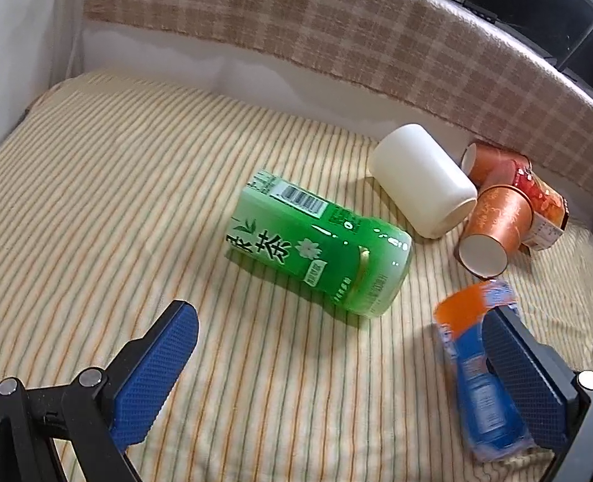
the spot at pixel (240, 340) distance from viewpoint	21 cm.
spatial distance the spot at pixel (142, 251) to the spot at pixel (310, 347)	13 cm.
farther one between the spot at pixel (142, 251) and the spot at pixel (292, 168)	The spot at pixel (292, 168).
